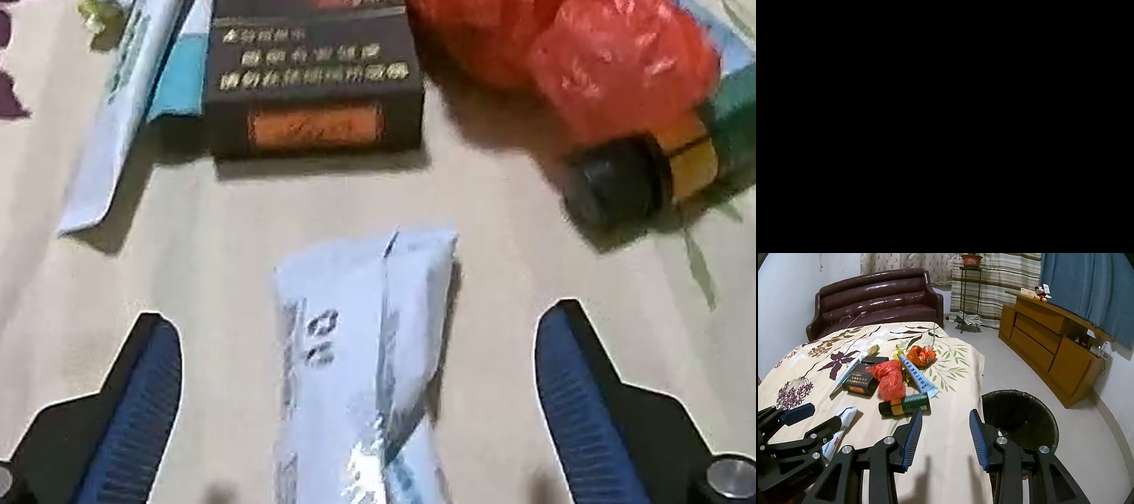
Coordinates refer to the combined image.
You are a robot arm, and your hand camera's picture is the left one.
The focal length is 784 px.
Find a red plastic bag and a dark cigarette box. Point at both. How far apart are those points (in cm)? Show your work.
Red plastic bag: pixel (547, 25), depth ≈ 18.3 cm
Dark cigarette box: pixel (313, 56), depth ≈ 19.8 cm
Difference in the image plane ≈ 5.7 cm
Depth difference = 19.8 - 18.3 = 1.5 cm
Straight-line distance = √(difference in the image plane² + depth difference²) = √(5.7² + 1.5²) = 5.9 cm
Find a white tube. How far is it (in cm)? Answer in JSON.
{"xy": [148, 56], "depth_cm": 20.2}
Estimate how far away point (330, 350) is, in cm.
14.3
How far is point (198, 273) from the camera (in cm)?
17.8
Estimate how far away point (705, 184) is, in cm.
18.0
